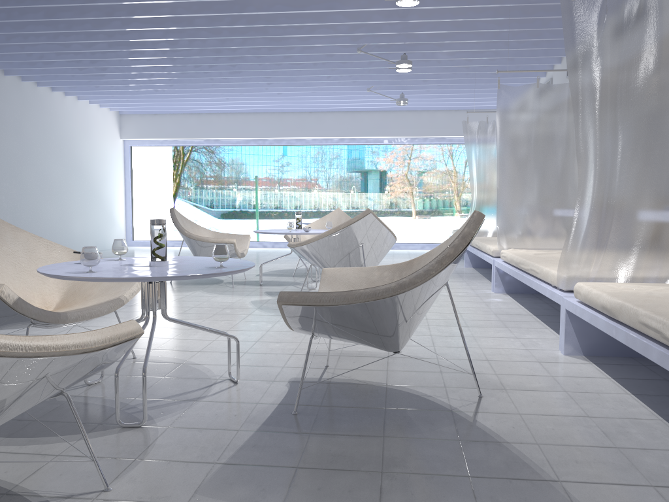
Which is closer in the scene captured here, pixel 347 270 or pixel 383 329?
pixel 383 329

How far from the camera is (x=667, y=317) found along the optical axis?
1.96 m

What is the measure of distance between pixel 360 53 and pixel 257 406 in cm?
534

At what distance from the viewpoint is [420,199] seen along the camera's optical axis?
39.3 feet

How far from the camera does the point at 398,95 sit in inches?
357

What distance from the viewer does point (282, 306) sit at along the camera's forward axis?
2048 mm

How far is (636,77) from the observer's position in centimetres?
295

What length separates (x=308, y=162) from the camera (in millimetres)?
12174

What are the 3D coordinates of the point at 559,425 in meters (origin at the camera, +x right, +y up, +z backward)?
(0.80, -0.62, -2.06)

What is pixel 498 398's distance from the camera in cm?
234

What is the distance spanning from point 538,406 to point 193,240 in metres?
3.84

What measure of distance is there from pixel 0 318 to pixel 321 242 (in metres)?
2.55

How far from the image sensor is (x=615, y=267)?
3.04m

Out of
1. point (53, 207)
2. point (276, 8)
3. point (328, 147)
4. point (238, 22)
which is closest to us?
point (276, 8)

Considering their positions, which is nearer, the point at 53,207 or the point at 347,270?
the point at 347,270

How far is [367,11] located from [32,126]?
537 cm

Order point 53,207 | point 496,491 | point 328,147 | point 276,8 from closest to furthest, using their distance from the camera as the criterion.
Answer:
point 496,491 → point 276,8 → point 53,207 → point 328,147

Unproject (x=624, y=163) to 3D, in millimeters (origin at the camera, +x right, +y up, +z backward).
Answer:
(1501, 454, -2995)

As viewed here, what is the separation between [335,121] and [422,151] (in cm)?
243

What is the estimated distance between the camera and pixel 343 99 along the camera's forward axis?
917cm

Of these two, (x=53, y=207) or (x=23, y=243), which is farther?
(x=53, y=207)

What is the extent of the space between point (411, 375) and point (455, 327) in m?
1.16

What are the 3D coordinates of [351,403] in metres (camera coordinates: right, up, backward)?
(0.07, -0.60, -2.28)
